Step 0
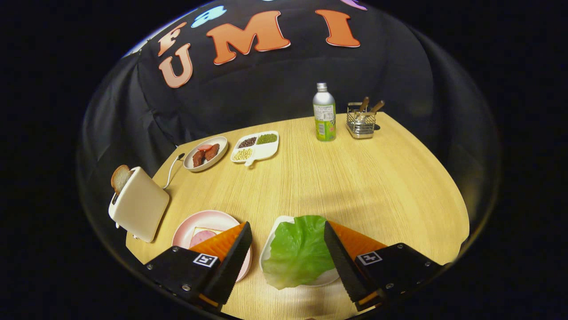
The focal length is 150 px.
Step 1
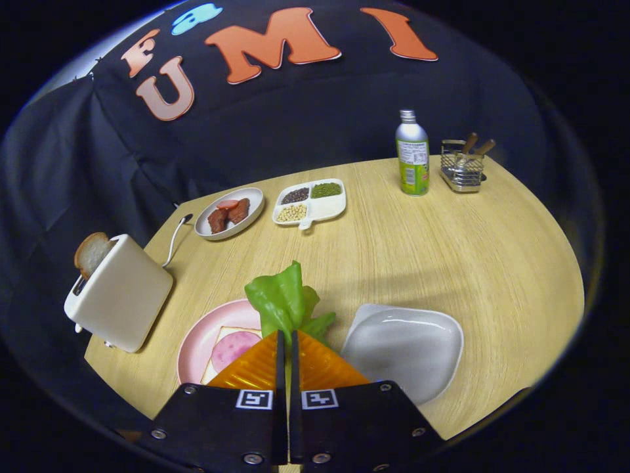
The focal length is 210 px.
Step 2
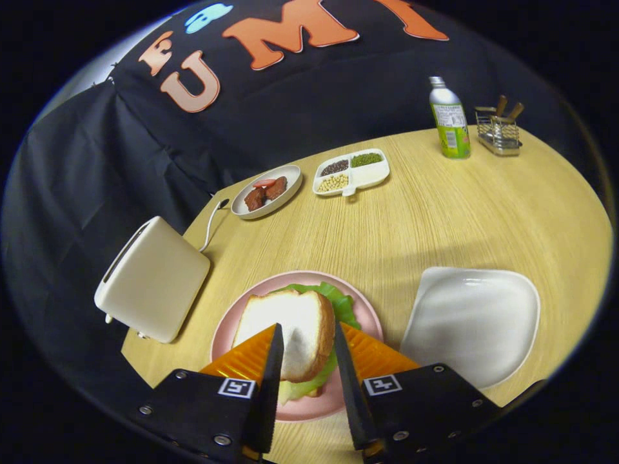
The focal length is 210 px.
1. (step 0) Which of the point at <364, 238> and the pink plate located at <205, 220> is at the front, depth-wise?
point at <364, 238>
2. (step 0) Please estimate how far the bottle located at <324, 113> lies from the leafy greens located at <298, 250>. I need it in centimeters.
36
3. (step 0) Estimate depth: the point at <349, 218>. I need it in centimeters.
24
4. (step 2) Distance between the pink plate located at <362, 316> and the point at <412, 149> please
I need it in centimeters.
42
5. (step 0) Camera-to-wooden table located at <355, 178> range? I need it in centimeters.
31
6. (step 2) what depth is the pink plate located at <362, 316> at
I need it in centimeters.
18
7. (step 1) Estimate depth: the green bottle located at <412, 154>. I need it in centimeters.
34
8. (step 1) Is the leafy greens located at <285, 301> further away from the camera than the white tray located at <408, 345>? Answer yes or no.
no
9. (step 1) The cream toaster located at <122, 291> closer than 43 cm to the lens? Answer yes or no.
yes
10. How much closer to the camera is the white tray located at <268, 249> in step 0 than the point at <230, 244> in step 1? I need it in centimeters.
23
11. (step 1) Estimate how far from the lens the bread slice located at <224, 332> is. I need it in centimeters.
24
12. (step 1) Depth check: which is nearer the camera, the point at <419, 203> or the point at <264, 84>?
point at <419, 203>
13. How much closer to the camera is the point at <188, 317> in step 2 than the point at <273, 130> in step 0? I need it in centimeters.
24
